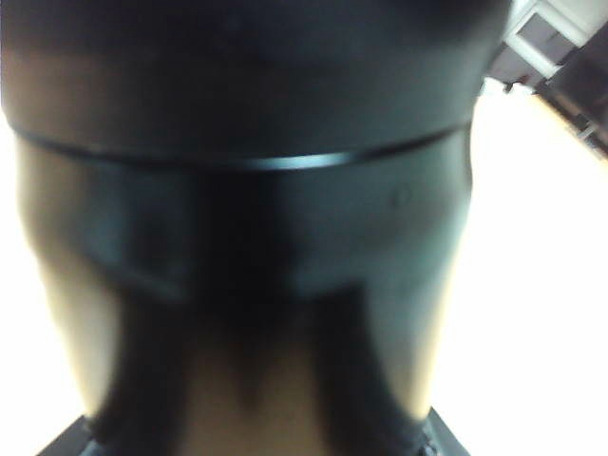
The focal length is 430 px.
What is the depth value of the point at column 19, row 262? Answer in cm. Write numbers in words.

Thirty-four centimetres.

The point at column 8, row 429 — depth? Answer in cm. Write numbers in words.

Twenty-six centimetres.

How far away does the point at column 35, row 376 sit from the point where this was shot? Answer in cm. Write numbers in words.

Twenty-nine centimetres.

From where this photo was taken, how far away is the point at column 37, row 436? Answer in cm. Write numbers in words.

Twenty-seven centimetres.

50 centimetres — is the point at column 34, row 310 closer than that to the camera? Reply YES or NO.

YES.

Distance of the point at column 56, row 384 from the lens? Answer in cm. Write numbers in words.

Twenty-nine centimetres.

